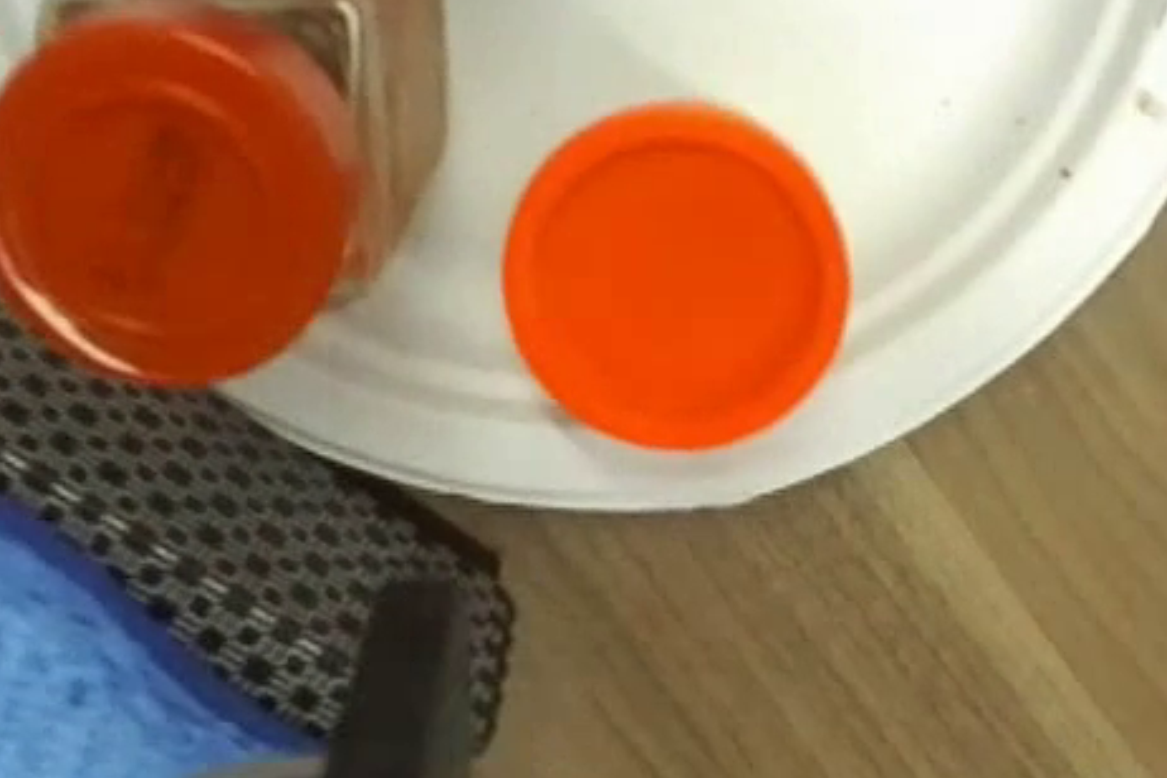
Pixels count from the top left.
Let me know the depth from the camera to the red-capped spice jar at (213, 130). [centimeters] 20.1
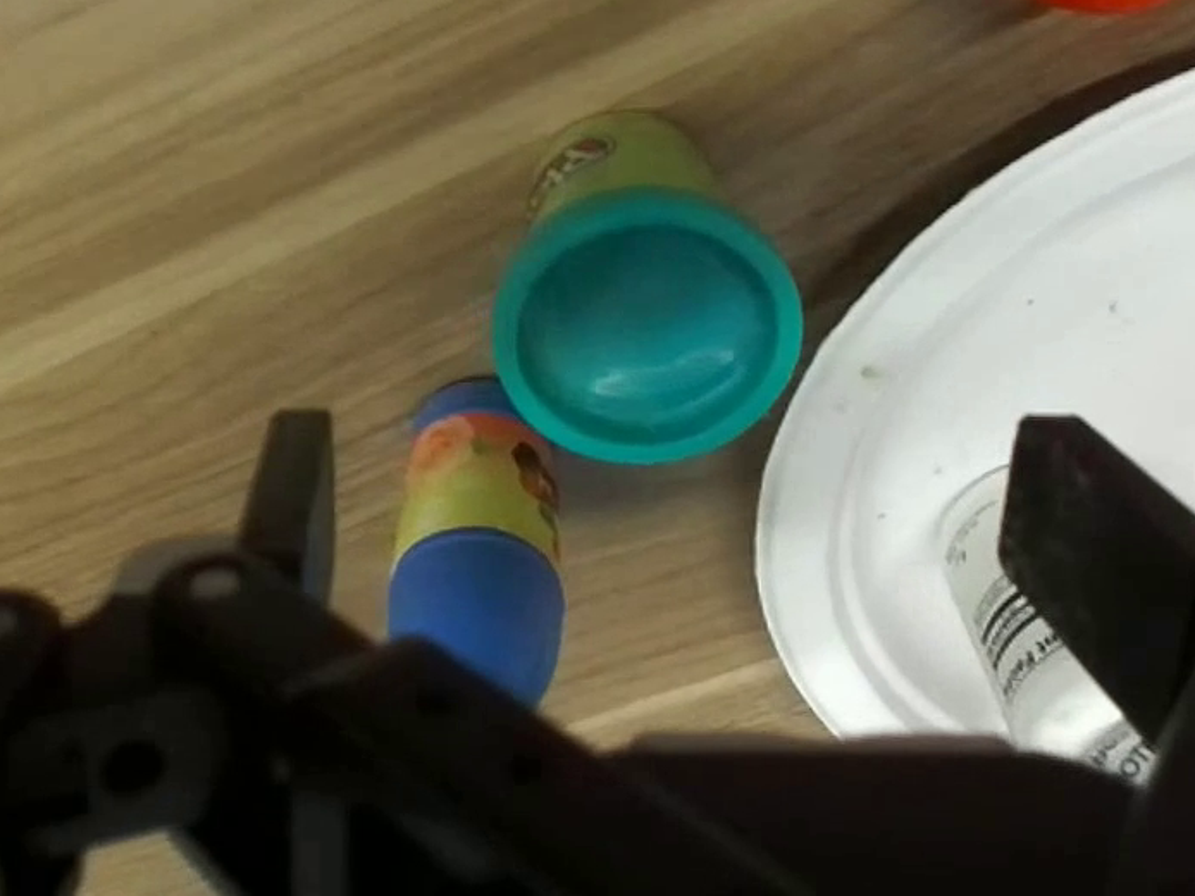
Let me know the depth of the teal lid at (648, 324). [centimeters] 21.2
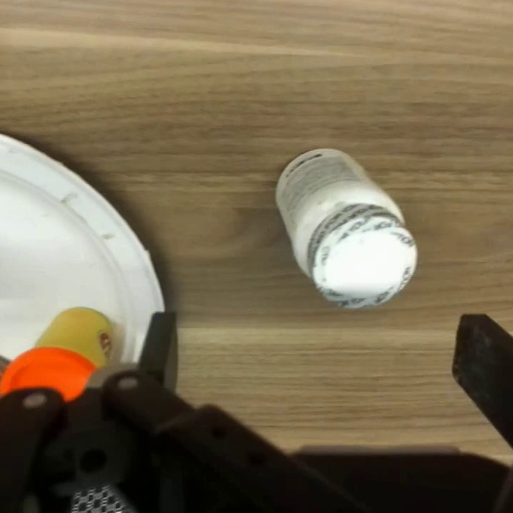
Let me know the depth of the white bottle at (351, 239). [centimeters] 19.5
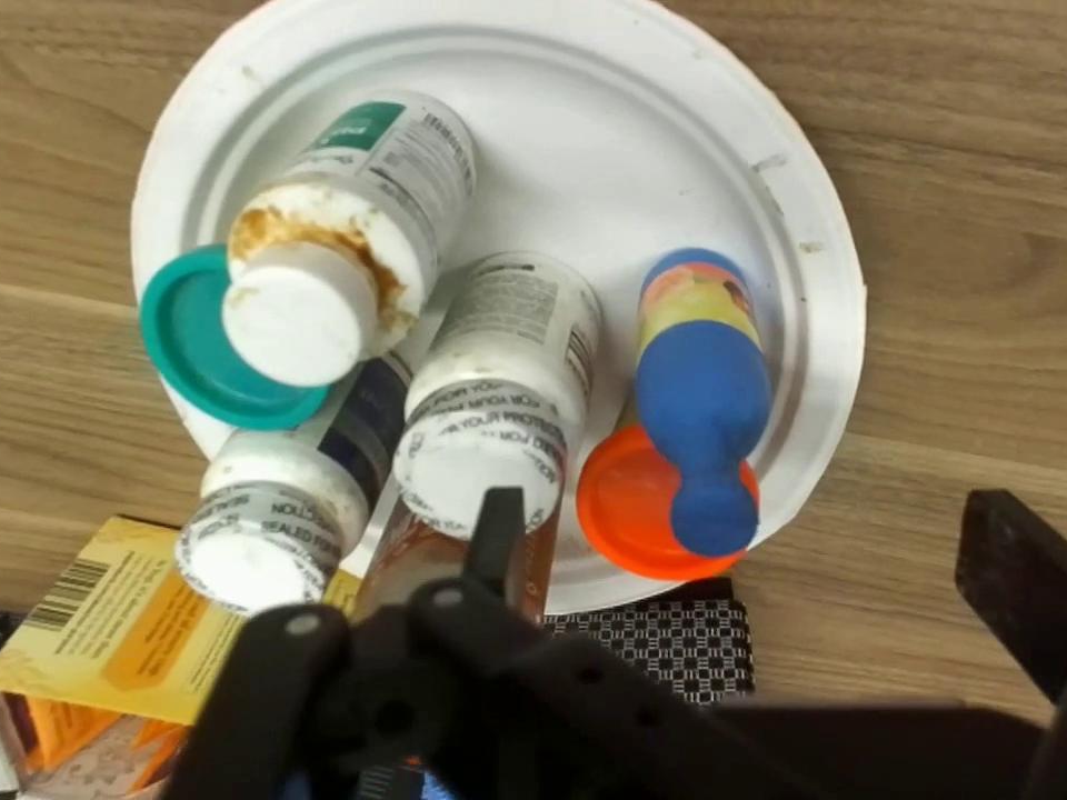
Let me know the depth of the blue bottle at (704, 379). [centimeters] 18.9
